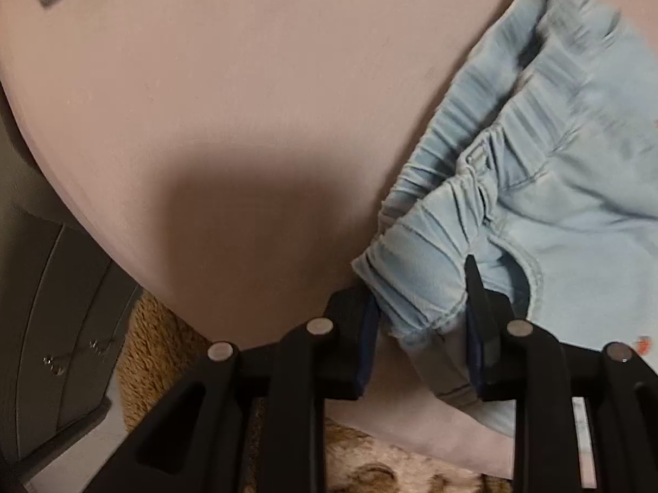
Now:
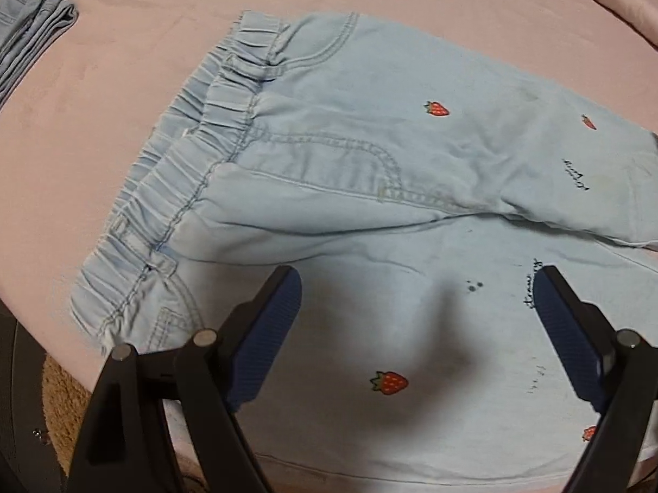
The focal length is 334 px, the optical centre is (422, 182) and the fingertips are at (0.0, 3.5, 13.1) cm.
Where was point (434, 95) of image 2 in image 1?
out of view
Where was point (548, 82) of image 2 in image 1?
out of view
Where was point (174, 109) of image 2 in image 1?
[496, 39]
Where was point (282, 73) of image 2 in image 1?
[583, 49]
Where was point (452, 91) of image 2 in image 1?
out of view
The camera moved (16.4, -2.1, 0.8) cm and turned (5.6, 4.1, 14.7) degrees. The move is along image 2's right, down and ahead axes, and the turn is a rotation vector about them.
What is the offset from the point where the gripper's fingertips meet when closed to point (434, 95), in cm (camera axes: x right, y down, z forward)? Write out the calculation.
In image 1: out of view, so can't triangulate
Estimated depth ≈ 23.8 cm
Right of the camera ≈ 0.9 cm
Down from the camera ≈ -6.4 cm
From the fingertips = (right, down, depth) − fingertips = (0.9, -6.4, 23.8) − (0.0, 3.5, 13.1) = (0.9, -9.9, 10.7) cm
Between the fingers? no
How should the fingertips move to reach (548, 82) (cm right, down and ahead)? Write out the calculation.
In image 1: out of view, so can't triangulate
Estimated depth ≈ 31.4 cm
Right of the camera ≈ 12.8 cm
Down from the camera ≈ -10.3 cm
From the fingertips = (right, down, depth) − fingertips = (12.8, -10.3, 31.4) − (0.0, 3.5, 13.1) = (12.8, -13.8, 18.3) cm
Between the fingers? no
